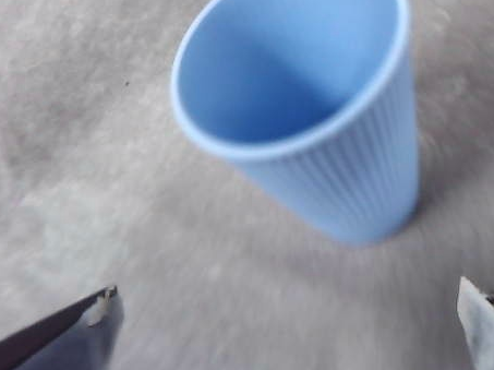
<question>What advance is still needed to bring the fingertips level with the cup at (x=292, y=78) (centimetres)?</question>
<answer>Approx. 10.7 cm.</answer>
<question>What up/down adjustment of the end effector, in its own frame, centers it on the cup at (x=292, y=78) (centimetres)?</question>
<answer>Up: 4.6 cm.</answer>
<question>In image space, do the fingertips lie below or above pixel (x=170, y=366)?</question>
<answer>Above.</answer>
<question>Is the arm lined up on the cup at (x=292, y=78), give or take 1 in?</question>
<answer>No</answer>
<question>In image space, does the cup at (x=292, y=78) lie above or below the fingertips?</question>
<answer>Above.</answer>
